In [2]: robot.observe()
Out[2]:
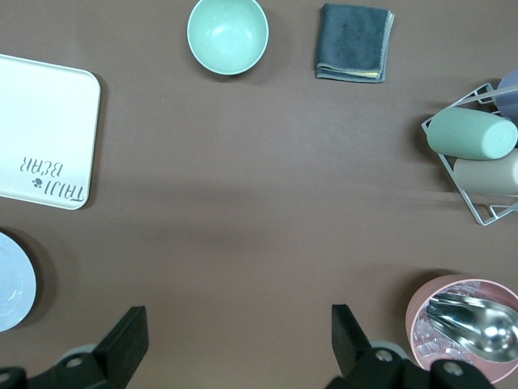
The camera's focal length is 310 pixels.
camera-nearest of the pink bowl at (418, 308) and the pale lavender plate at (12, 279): the pink bowl
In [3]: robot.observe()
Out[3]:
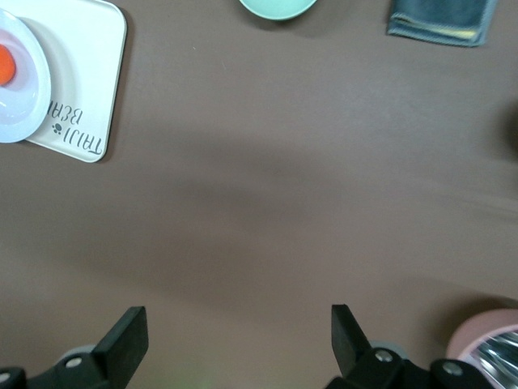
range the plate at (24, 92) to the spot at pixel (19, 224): 265 mm
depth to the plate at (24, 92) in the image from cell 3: 565 mm
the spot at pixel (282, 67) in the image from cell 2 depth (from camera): 568 mm
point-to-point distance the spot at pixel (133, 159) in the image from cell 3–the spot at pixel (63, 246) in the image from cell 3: 247 mm
